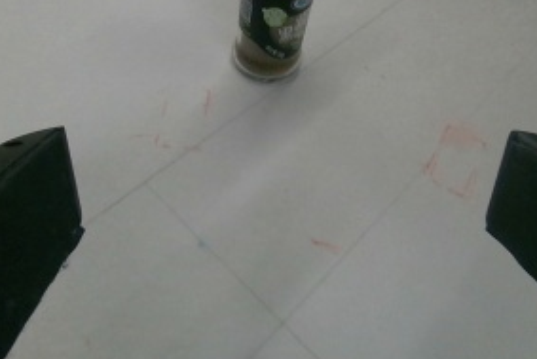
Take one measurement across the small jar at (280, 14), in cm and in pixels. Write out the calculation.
Real size ≈ 3.4 cm
Endpoints: (240, 10), (306, 18)
Apparent size = sqrt((306 - 240)^2 + (18 - 10)^2) = 66 px
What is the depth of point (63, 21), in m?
0.252
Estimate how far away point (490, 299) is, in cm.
18.8
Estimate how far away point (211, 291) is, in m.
0.176
